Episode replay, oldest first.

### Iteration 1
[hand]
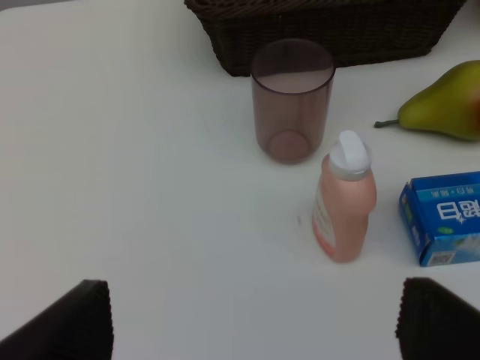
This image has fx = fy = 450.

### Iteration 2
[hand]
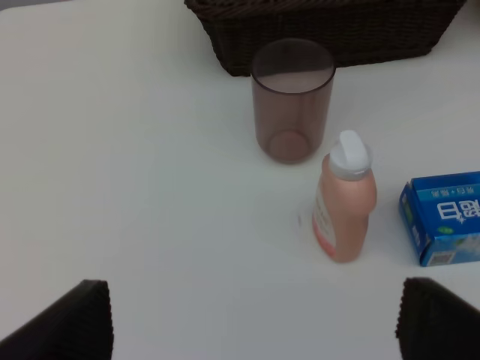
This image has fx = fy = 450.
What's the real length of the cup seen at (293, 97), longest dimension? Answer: About 11.6 cm.

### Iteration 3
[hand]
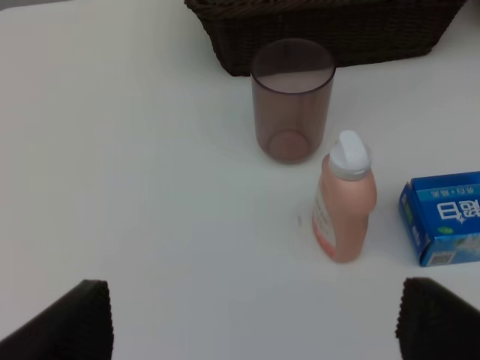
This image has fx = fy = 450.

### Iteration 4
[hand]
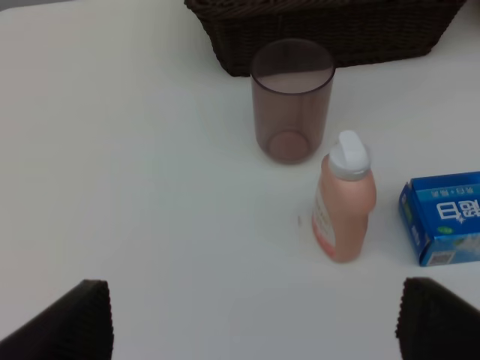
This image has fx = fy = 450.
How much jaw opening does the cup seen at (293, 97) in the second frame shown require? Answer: About 6.7 cm.
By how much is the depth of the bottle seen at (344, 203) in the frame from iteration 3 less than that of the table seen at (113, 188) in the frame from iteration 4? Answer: 11.9 cm.
